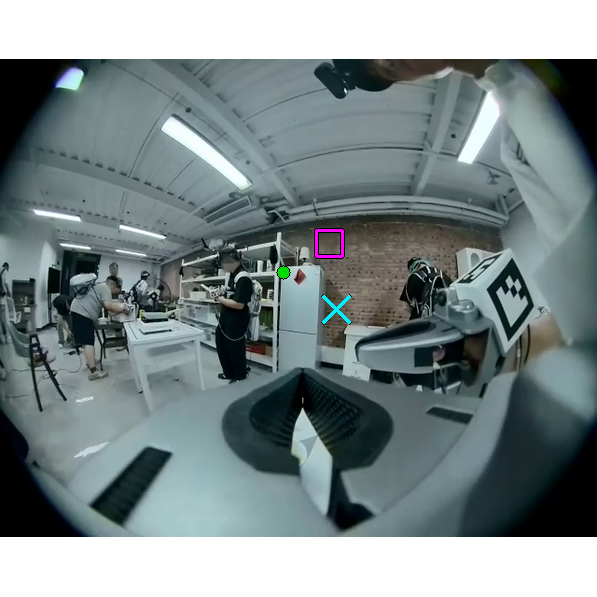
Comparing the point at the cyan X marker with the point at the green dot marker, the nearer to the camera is the point at the green dot marker.
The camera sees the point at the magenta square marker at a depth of 219 cm.
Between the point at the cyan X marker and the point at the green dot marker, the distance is 100 cm.
